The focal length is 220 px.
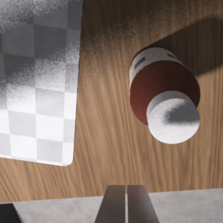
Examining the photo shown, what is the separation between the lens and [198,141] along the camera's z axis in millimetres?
275

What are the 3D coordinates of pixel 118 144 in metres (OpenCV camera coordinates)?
(0.009, 0.043, 0.286)

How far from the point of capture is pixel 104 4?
0.715ft

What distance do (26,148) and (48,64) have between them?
0.12 meters

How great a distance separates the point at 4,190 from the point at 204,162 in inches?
11.44

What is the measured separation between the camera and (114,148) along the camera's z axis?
0.947ft

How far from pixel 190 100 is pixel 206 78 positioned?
0.429ft

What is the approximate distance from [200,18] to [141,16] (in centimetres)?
5.8

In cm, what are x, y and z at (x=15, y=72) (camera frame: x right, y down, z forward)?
(-10.9, -4.5, 25.3)

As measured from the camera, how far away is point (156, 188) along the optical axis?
0.31 metres

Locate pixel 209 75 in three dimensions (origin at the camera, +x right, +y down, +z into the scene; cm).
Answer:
(10.7, -4.0, 23.9)

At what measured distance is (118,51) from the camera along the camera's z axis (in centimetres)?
23.6

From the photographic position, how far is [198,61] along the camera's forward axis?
0.767ft

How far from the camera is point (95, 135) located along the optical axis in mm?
282

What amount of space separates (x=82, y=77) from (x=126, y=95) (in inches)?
2.13

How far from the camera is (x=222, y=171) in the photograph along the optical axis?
0.29 metres

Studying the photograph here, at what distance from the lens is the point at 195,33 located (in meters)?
0.22
